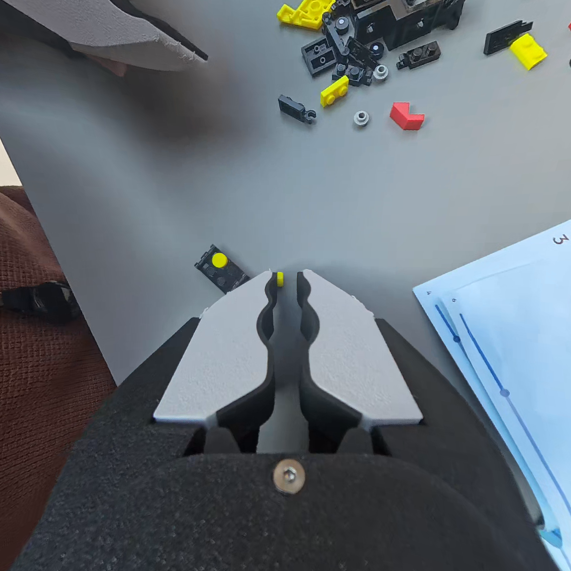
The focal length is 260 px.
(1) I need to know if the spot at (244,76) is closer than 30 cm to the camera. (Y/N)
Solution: Y.
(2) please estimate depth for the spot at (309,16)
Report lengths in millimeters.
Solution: 154 mm.
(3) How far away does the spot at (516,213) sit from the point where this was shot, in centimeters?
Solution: 13.5 cm.
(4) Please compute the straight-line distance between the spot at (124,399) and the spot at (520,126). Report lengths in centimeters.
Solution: 21.0 cm.
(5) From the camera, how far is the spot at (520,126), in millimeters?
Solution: 138 mm.
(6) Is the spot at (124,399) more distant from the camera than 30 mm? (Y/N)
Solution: Y.
